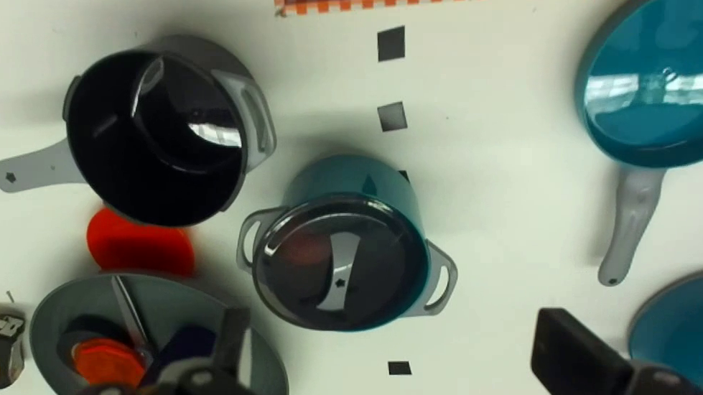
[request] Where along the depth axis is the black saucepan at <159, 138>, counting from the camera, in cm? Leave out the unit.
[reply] 39.5
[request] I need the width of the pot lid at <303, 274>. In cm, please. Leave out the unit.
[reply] 11.7
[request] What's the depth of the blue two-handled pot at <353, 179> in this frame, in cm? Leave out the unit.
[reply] 34.2
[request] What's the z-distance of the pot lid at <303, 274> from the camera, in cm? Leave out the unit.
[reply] 35.5
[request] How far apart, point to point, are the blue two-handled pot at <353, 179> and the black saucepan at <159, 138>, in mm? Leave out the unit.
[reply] 153
